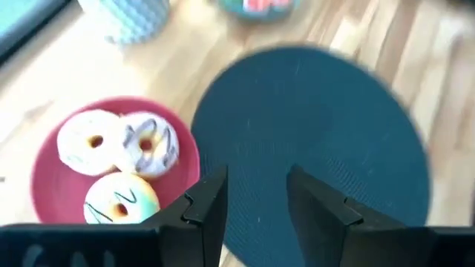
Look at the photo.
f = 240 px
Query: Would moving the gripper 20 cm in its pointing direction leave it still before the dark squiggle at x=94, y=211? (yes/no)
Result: no
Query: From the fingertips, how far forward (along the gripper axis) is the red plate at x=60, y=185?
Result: 16.2 cm from the fingertips.
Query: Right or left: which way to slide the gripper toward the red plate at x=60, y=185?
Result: Left, as far as I can tell.
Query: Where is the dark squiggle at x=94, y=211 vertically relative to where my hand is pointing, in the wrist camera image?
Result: The dark squiggle at x=94, y=211 is 11.5 cm down.
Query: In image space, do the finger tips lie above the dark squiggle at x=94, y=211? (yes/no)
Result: Yes.
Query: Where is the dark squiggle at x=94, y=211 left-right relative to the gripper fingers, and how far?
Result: 17.2 cm to the left.
